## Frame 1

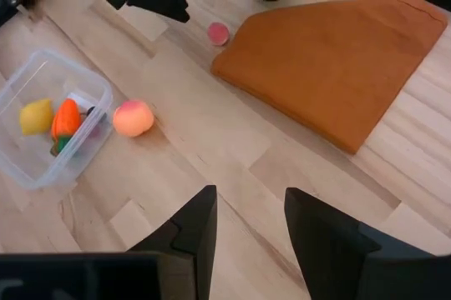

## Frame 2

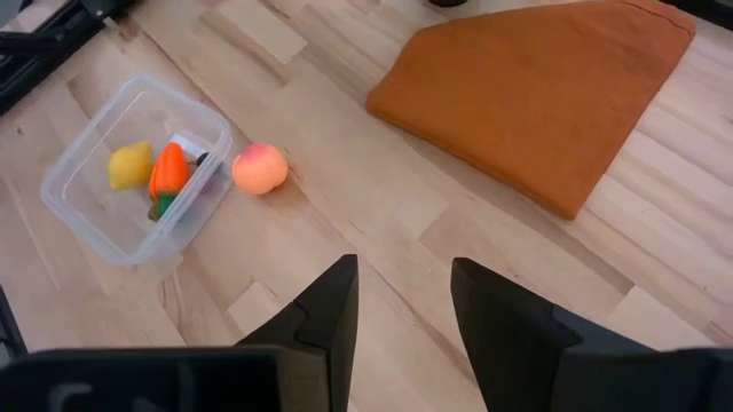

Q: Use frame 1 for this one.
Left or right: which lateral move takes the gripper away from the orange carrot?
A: Right.
